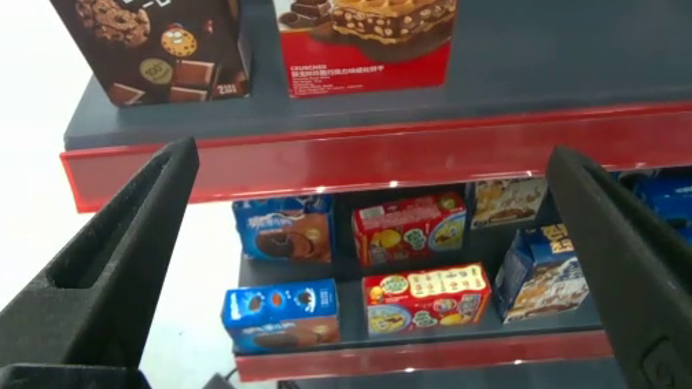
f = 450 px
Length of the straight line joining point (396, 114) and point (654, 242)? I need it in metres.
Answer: 0.18 metres
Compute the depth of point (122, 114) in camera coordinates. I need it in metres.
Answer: 0.27 metres
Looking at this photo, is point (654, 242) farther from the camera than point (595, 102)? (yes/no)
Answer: No
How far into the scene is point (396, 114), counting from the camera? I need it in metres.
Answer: 0.26 metres
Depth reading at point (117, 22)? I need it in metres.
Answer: 0.23 metres
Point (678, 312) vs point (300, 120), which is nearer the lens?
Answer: Point (678, 312)
